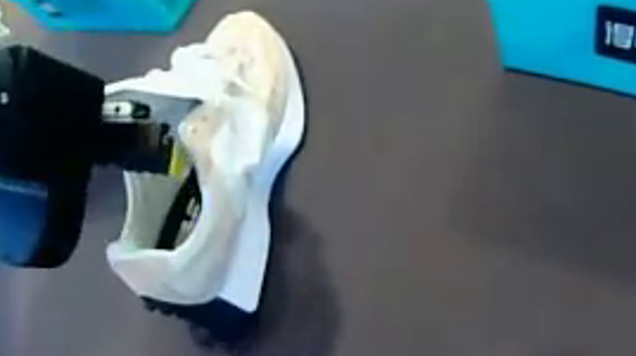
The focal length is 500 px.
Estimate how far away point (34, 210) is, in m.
0.235
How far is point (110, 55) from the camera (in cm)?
63.2
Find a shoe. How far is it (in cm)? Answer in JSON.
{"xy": [195, 238], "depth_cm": 34.5}
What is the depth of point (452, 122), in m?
0.387
